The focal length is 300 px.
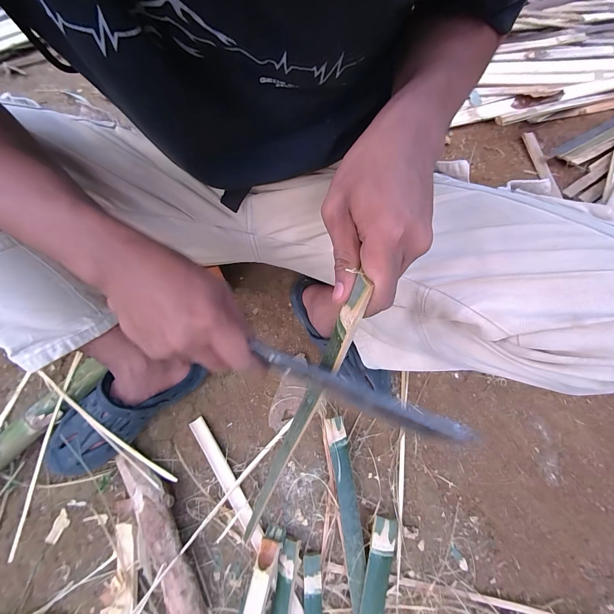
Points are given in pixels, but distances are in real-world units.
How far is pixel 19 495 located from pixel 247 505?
1.287ft

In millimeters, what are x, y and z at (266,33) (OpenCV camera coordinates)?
(-25, -170, 184)

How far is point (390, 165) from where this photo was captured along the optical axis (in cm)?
18.4

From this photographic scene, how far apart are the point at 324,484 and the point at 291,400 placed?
0.15m

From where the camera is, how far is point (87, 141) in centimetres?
34.6

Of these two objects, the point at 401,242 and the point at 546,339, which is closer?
the point at 401,242

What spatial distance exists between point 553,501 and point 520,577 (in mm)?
133

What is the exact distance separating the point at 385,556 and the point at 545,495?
303mm

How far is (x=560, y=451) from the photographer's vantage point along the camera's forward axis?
53.8cm

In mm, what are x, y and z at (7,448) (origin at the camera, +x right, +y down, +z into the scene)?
(-478, 226, 473)

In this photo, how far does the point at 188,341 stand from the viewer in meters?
0.21

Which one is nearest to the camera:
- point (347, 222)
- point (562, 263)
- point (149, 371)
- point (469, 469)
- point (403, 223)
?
point (403, 223)

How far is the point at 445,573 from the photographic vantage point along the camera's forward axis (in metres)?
0.46

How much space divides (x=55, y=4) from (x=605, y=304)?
14.91 inches

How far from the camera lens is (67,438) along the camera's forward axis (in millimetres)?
455

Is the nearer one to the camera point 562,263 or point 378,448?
point 562,263

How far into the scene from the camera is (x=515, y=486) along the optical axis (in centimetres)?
51.5

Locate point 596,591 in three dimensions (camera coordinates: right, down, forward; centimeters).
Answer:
(46.1, 45.3, 47.2)

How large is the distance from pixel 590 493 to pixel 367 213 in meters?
0.68

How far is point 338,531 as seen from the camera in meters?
0.49

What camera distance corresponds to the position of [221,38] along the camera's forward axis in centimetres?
19.5

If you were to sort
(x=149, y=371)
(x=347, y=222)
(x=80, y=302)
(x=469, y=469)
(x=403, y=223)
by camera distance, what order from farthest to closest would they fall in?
(x=469, y=469), (x=149, y=371), (x=80, y=302), (x=347, y=222), (x=403, y=223)

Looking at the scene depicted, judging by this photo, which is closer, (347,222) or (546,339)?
(347,222)
